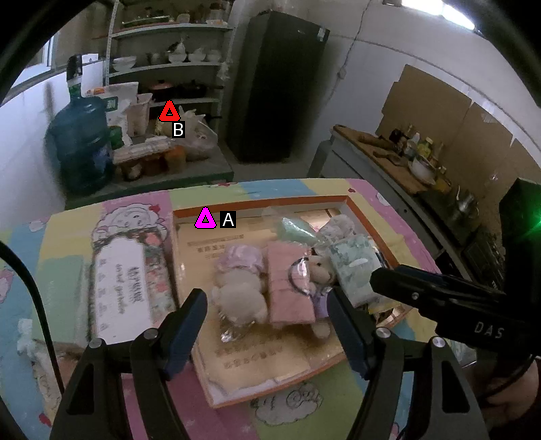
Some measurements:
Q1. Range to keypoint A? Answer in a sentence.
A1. Its depth is about 26.9 cm.

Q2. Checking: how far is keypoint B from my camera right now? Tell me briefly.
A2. Looks like 139.1 cm.

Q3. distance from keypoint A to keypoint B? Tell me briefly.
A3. Estimated: 172.1 cm.

